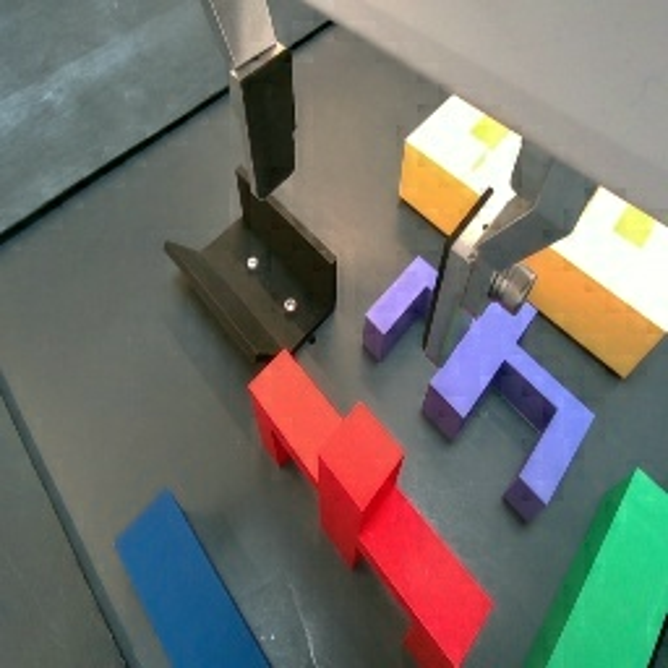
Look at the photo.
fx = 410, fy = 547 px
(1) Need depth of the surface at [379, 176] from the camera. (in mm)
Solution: Approx. 430 mm
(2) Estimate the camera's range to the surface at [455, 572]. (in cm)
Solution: Approx. 20.3 cm
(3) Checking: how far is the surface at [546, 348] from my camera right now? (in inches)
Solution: Approx. 13.3 in
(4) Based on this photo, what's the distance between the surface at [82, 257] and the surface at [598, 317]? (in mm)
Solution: Approx. 449 mm
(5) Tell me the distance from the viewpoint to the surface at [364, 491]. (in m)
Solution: Approx. 0.187 m
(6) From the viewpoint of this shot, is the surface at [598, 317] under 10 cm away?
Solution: No
